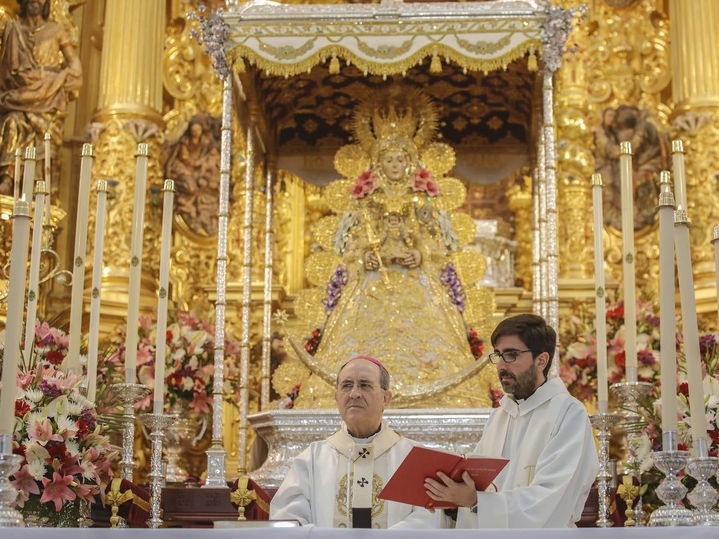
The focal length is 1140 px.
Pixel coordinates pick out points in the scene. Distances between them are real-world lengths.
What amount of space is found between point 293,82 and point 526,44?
5.57ft

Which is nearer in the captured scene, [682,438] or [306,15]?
[682,438]

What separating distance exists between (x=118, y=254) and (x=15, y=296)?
496cm

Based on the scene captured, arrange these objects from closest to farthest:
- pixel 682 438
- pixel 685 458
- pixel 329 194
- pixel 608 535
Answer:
1. pixel 608 535
2. pixel 685 458
3. pixel 682 438
4. pixel 329 194

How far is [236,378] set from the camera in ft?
24.2

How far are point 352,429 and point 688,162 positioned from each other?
5.13 meters

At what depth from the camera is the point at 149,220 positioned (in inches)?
341

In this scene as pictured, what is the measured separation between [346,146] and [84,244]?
9.79 feet

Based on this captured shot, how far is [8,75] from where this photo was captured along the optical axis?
339 inches

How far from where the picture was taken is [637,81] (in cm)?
910

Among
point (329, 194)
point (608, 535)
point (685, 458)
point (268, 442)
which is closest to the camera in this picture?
point (608, 535)

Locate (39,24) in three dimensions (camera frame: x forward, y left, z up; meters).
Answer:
(8.80, 2.46, 1.88)

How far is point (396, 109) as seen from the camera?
782cm

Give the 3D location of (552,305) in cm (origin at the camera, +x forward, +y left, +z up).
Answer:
(640, -108, -20)

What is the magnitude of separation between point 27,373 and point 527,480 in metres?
2.12

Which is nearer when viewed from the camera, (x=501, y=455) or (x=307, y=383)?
(x=501, y=455)

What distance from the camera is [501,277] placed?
859 centimetres

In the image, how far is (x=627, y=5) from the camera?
30.5 feet

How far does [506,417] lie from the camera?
402cm

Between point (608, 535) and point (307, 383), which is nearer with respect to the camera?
point (608, 535)

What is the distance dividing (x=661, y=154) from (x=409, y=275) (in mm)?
2648

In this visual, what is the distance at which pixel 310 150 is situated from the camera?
833cm

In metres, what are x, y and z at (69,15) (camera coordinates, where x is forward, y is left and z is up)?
(9.10, 2.31, 2.02)
